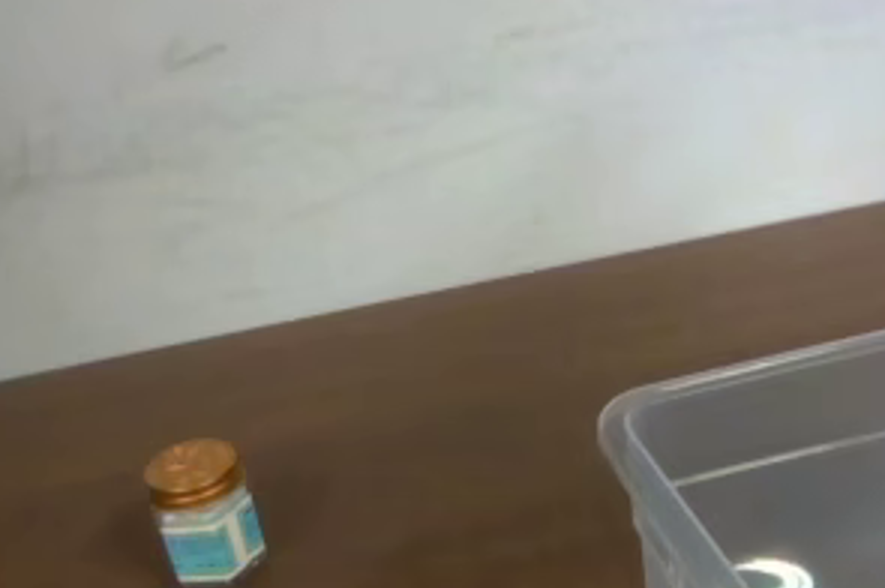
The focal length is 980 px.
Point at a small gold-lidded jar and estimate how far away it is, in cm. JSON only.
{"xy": [199, 487], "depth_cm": 38.9}
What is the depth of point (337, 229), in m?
0.612
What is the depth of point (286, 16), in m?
0.553
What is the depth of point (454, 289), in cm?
62.5
